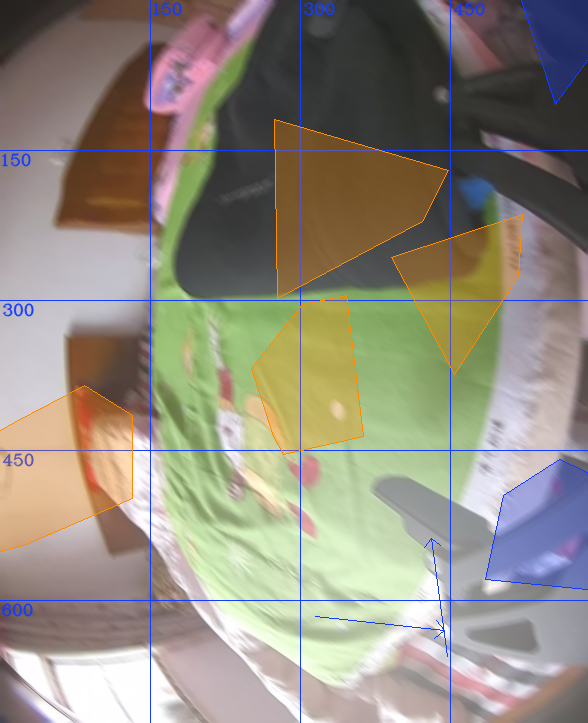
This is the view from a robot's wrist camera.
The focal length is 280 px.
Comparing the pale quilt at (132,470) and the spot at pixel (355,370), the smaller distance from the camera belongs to the spot at pixel (355,370).
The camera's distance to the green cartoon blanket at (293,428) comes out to 181 mm.
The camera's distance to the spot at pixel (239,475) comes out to 238 mm.
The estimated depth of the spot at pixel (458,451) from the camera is 102 mm.
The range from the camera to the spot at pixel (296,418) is 179 mm.
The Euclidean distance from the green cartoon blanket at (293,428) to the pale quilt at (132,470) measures 1146 mm.
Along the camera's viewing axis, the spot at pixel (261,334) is 204 mm out.
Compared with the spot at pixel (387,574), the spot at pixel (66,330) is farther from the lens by 966 mm.
